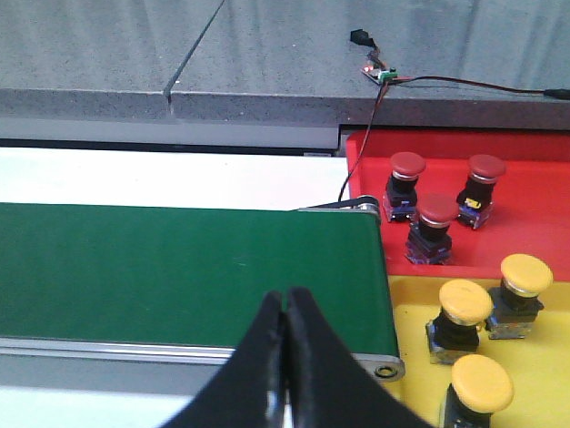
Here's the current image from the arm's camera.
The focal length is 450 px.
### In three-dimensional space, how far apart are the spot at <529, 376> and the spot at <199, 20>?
Best guess: 69.3cm.

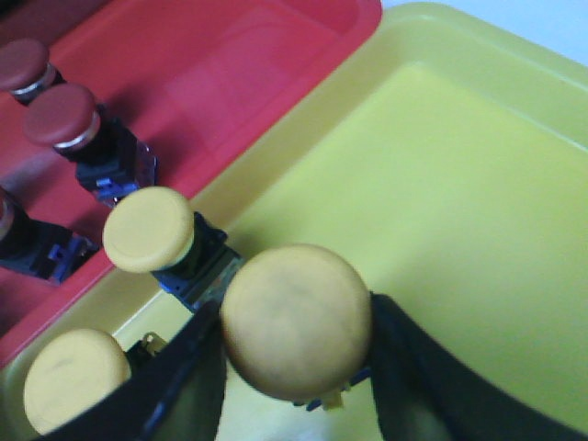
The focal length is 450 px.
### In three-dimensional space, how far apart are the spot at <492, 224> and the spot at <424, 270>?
Best guess: 4.2cm.

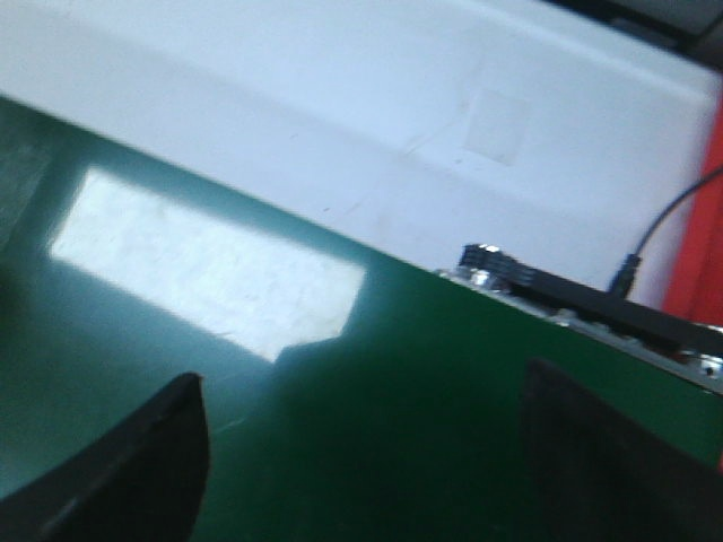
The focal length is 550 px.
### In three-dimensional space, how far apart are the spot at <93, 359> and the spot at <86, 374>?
Best guess: 0.6cm.

